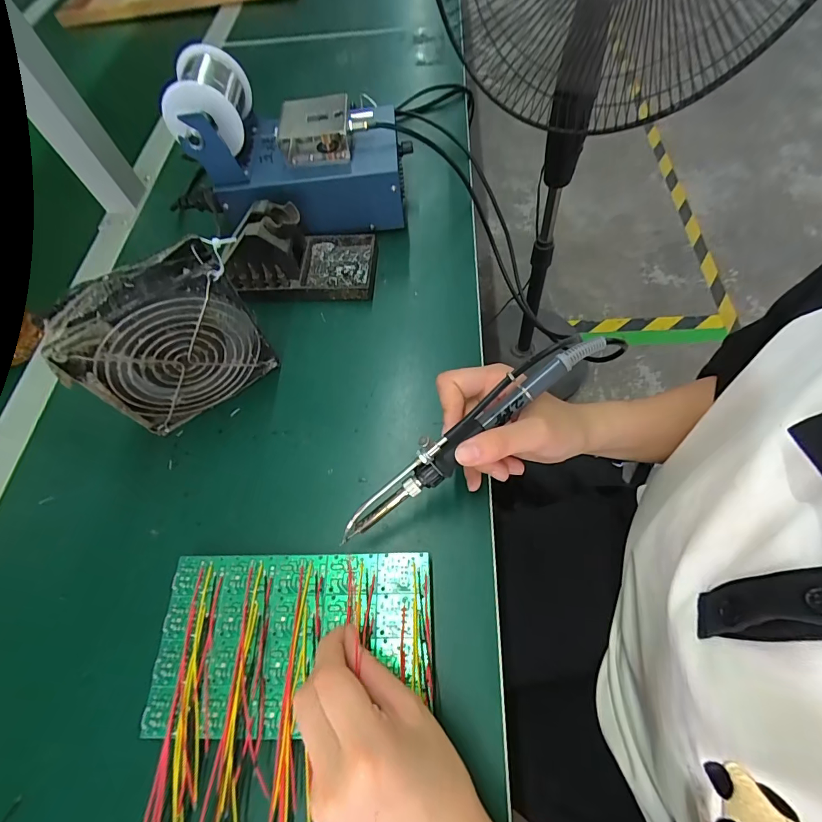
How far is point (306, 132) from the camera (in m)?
0.360
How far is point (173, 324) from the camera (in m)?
0.300
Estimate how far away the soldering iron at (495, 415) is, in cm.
26.6
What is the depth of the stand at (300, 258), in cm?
39.9
